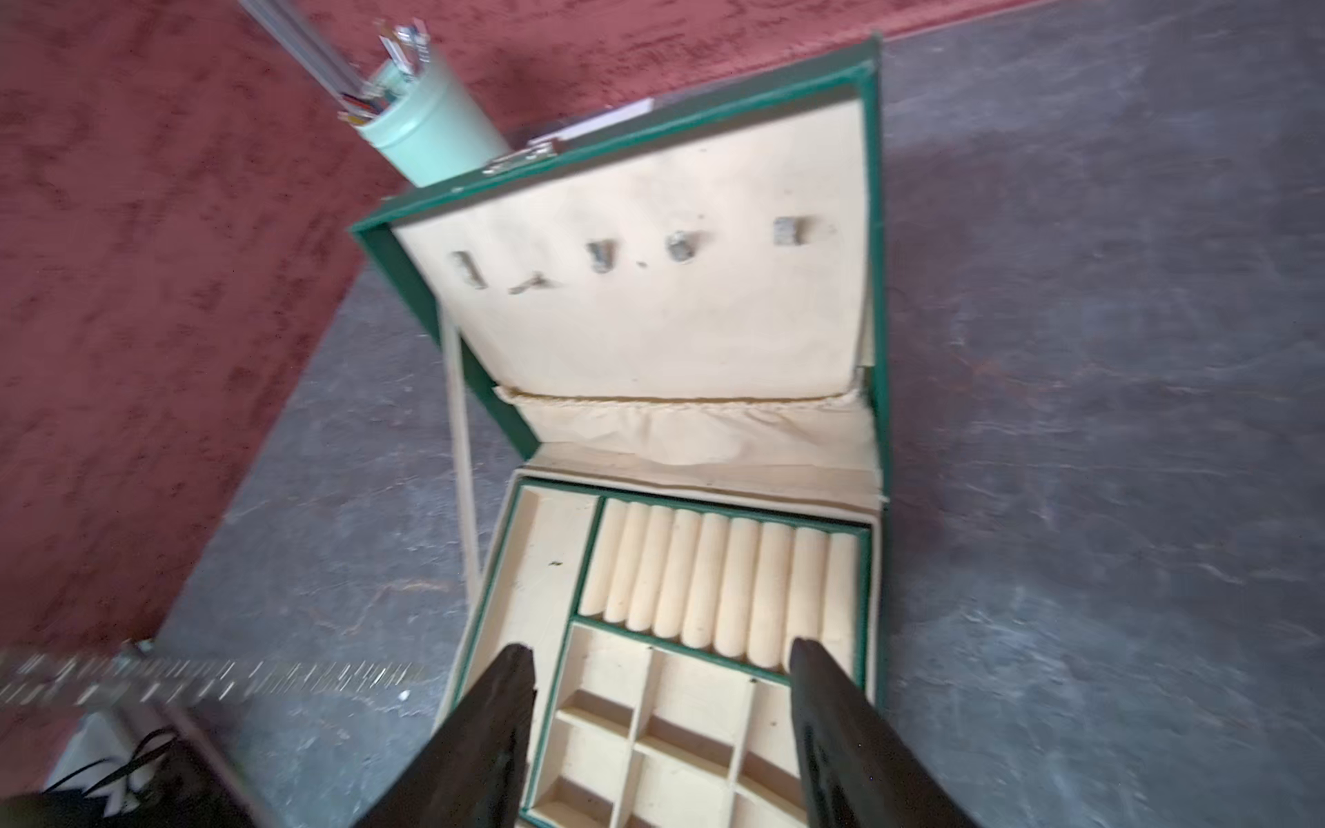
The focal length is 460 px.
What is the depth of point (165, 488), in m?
0.566
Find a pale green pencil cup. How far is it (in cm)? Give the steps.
Position in the image: (435, 133)
Opposite edges: (384, 156), (467, 92)
Apparent size = √((467 − 384)² + (156 − 92)²) = 105 px
Real size ≈ 9.9 cm
Distance from the camera = focal length × real size ÷ apparent size = 460 × 9.9 ÷ 105 = 43.4 cm
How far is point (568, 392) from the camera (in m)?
0.287
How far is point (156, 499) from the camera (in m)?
0.559
